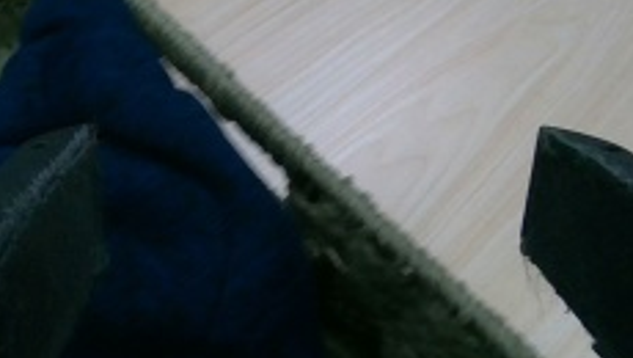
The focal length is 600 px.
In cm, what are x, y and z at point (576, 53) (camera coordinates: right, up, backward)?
(14.7, 7.2, -34.9)

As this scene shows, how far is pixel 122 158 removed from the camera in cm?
15.8

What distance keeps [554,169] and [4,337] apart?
80 mm

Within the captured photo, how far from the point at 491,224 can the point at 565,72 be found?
109 millimetres

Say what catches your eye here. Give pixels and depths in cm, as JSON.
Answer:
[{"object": "dark blue cloth", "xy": [147, 249], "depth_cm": 15.1}]

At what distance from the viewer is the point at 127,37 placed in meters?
0.172

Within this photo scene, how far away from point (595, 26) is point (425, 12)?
0.332ft

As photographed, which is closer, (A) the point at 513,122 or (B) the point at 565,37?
(A) the point at 513,122

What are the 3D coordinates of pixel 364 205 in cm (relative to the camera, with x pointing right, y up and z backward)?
(1.2, -0.7, -16.1)

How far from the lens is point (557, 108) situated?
0.329 metres

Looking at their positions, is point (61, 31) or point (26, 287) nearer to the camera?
point (26, 287)

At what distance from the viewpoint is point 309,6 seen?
34.8 centimetres

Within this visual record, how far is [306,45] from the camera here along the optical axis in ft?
1.095

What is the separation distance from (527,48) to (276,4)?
0.480 ft

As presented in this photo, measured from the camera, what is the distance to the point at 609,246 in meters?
0.085

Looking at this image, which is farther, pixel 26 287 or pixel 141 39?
pixel 141 39

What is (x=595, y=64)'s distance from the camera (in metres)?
0.347

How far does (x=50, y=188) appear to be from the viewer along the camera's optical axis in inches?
3.01
